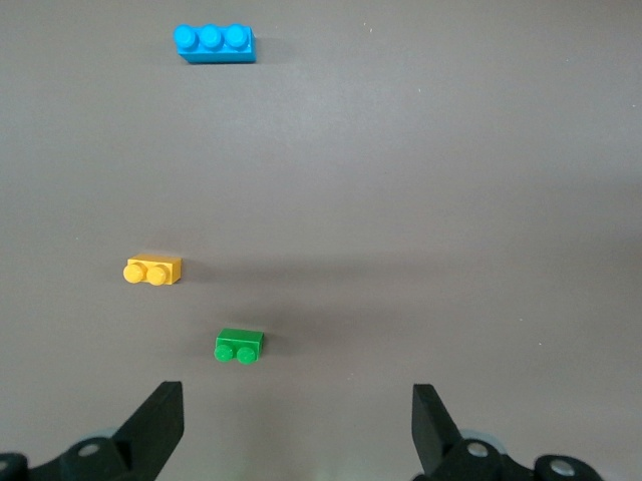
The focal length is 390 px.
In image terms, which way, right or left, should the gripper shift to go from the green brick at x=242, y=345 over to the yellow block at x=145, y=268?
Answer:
Left.
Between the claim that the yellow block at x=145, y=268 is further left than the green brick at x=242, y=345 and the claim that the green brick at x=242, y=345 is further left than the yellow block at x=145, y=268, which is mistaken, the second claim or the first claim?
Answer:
The second claim.
